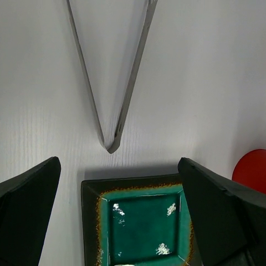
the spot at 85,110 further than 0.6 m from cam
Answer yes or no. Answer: No.
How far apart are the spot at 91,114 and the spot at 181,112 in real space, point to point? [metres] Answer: 0.144
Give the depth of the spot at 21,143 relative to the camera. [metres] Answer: 0.297
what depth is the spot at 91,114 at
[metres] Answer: 0.315
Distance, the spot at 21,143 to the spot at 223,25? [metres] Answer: 0.356
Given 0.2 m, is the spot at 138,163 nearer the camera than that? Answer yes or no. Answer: No.
